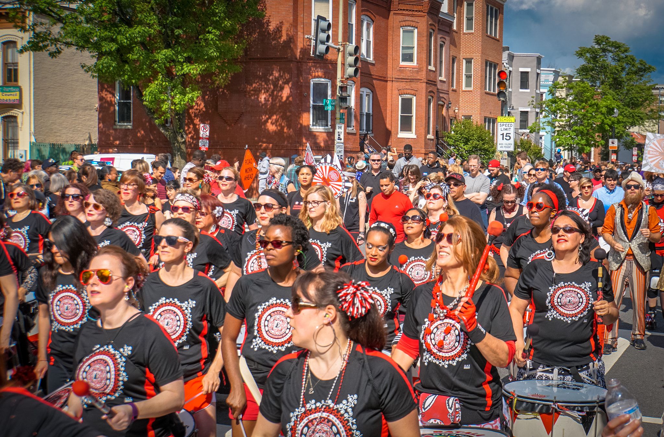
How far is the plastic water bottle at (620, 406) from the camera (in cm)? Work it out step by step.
Edges: (609, 379), (629, 422)
True size ~ 18.7 cm
Size in the image = sqrt((629 - 609)**2 + (422 - 379)**2) = 47 px
Focal length ~ 600 px
Depth = focal length * true size / size in the image = 600 * 18.7 / 47 = 238.7 cm
